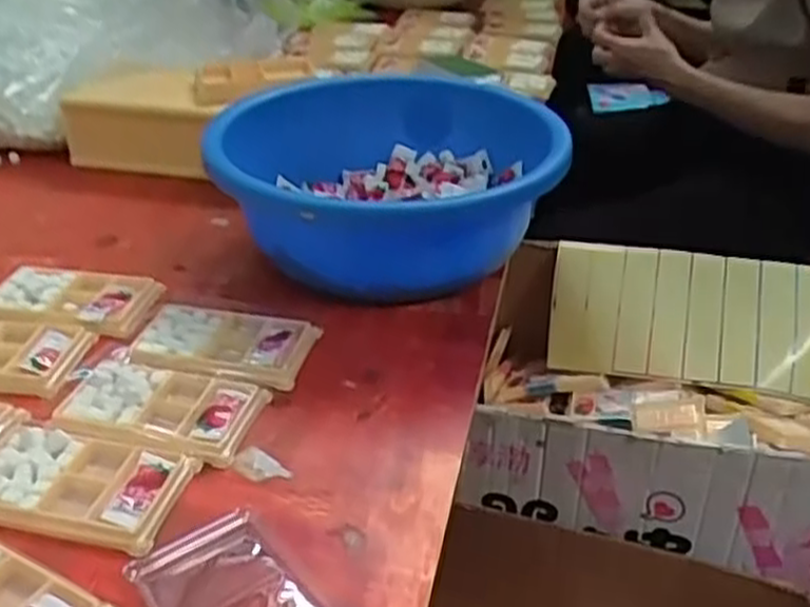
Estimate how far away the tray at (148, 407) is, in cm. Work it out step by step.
Edges: (51, 418), (271, 394)
Real span ≈ 15.5 cm
Span in pixels = √((271 − 51)² + (418 − 394)²) = 221 px
Focal length ≈ 830 px
Depth = focal length × real span / span in pixels = 830 × 15.5 / 221 = 58.2 cm
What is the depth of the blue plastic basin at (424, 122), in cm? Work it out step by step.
Edges: (203, 164), (571, 164)
Real span ≈ 33.3 cm
Span in pixels = 571 − 203 = 368 px
Depth = focal length × real span / span in pixels = 830 × 33.3 / 368 = 75.1 cm
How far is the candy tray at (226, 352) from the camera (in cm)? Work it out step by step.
Edges: (144, 327), (305, 359)
Real span ≈ 12.8 cm
Span in pixels = √((305 − 144)² + (359 − 327)²) = 164 px
Depth = focal length × real span / span in pixels = 830 × 12.8 / 164 = 64.8 cm
